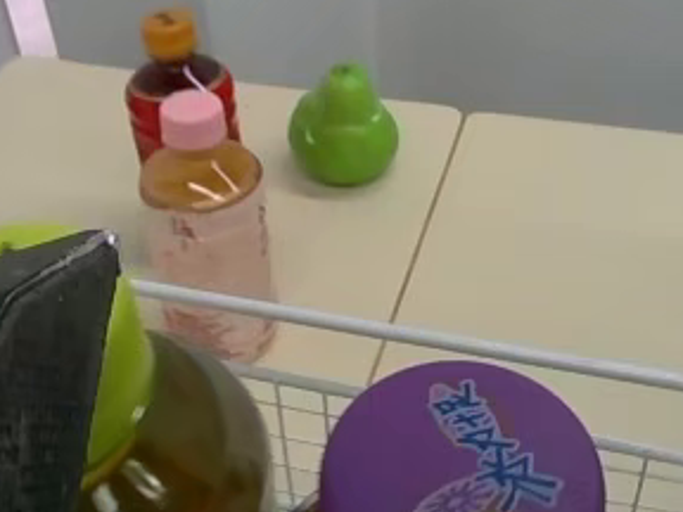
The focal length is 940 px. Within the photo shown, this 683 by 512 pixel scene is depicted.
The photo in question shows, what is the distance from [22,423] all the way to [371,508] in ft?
0.108

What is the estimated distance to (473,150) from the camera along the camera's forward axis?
62.2cm

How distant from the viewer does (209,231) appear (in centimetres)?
44.7

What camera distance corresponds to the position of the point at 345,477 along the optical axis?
0.091 meters

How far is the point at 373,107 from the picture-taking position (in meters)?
0.566

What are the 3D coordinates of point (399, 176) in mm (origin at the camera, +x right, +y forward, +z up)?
(38, 605, 52)

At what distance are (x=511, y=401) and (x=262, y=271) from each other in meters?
0.394

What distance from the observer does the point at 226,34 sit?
837 millimetres

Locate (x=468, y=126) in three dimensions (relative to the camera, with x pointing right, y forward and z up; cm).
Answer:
(8.9, 64.0, 9.0)

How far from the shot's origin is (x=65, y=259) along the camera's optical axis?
89 mm

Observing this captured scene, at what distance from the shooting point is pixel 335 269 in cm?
54.8

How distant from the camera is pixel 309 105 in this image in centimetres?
57.6

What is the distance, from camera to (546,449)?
90mm

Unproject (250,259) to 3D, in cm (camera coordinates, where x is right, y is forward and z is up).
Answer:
(-4.5, 47.1, -0.1)
